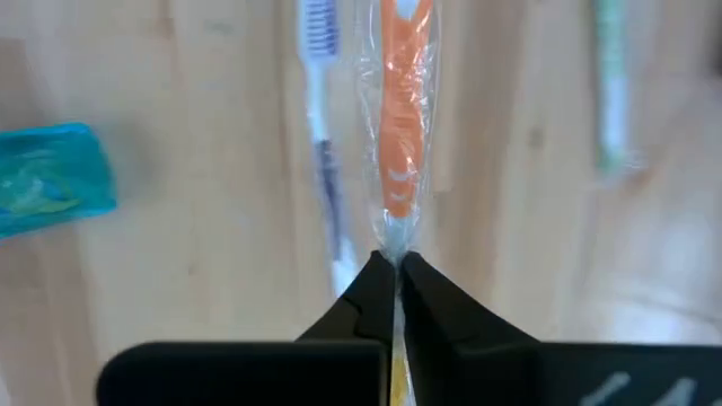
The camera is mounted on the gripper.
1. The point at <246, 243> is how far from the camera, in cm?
That's 18.2 cm.
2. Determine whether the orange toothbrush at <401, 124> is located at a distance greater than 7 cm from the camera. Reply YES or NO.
YES
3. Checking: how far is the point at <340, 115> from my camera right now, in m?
Maybe 0.178 m.
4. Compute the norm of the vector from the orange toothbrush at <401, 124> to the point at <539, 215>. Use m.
About 0.168 m, straight-line.
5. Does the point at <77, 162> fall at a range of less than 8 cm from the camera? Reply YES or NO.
NO
